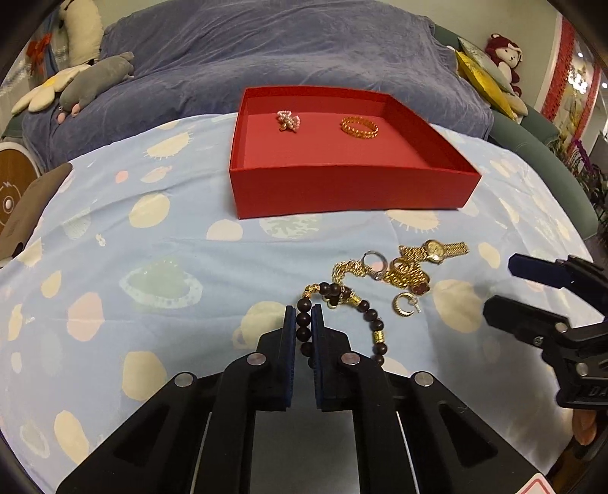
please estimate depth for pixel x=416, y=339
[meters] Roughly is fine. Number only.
0.14
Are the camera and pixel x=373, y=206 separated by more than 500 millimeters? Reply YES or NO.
NO
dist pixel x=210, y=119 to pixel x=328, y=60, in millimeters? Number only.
720
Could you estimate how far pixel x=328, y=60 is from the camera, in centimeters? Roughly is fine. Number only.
69
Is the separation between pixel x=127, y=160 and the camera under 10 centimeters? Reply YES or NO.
NO
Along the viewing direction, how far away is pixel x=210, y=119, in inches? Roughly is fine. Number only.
12
